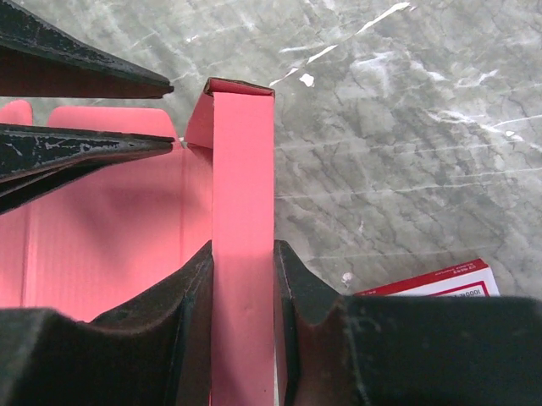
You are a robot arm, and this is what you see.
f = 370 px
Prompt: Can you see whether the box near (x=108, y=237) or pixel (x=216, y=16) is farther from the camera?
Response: pixel (x=216, y=16)

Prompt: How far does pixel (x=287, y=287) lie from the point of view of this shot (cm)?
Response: 9.2 cm

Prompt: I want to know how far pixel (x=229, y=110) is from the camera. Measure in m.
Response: 0.124 m

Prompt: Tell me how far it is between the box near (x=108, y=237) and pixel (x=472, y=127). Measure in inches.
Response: 7.6 in

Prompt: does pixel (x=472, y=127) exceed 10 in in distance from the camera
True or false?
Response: false

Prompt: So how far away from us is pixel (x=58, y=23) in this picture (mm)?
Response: 236 mm

